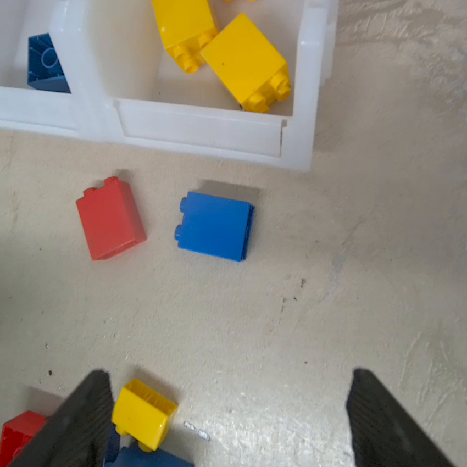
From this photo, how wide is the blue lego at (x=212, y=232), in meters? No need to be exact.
0.04
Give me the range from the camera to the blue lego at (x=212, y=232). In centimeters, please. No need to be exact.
21
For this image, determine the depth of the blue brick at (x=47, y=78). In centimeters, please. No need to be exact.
25
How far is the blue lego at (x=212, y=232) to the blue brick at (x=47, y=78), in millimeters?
150
